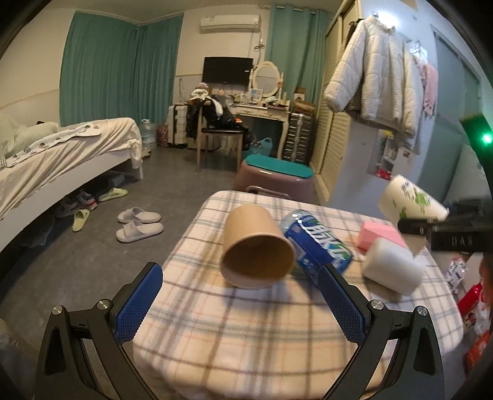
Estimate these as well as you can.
[request] Can I get the width of the tan cup at pixel (257,257)?
[reply] 82 mm
[request] From where this photo was taken, how far away is the blue can?
[reply] 220 mm
[request] Any idea how far the tan cup at pixel (257,257) is from the blue can at pixel (317,247)?
[reply] 87 mm
